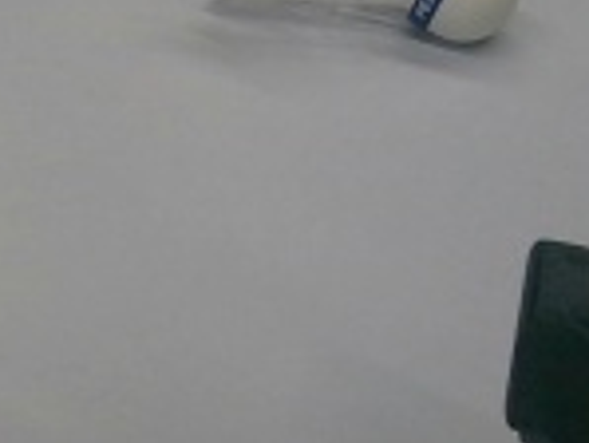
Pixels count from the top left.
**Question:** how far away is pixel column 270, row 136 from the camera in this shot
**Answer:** About 21.8 centimetres.

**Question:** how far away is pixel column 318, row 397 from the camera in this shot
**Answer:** About 16.5 centimetres.

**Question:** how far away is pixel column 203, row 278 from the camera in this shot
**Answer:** About 18.3 centimetres.

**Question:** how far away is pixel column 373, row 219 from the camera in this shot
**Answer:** About 20.0 centimetres.

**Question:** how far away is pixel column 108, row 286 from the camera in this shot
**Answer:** About 18.0 centimetres.

